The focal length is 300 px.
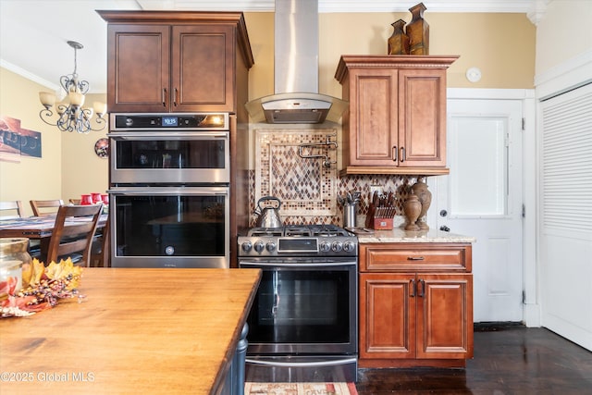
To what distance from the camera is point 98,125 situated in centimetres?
544

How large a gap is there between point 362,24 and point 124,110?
85.4 inches

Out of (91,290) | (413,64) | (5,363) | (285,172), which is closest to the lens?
(5,363)

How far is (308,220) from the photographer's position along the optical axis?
2.71m

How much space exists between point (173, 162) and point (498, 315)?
3111 millimetres

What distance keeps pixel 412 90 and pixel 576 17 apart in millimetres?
1476

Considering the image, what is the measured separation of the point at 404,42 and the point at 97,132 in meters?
5.27

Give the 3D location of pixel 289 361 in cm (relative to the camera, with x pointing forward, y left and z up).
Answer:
(195, 5, -108)

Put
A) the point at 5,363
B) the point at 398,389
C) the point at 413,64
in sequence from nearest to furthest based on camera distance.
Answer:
the point at 5,363, the point at 398,389, the point at 413,64

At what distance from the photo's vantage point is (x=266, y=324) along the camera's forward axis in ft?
6.46

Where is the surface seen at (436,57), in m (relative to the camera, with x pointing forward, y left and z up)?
(2.24, -1.06, 1.06)

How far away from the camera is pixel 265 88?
9.00 ft

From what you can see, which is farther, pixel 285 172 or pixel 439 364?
pixel 285 172

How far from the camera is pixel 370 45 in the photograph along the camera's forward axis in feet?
9.00

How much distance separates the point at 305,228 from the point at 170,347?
1755 mm

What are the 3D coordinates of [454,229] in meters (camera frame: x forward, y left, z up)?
(2.74, -1.46, -0.30)

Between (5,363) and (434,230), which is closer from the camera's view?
(5,363)

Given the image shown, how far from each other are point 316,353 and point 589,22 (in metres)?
3.18

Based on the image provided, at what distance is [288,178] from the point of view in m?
2.70

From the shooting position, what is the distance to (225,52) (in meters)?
2.06

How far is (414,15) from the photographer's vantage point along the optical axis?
2492 millimetres

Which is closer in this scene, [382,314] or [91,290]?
[91,290]

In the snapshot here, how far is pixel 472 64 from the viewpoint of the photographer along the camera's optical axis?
275 centimetres
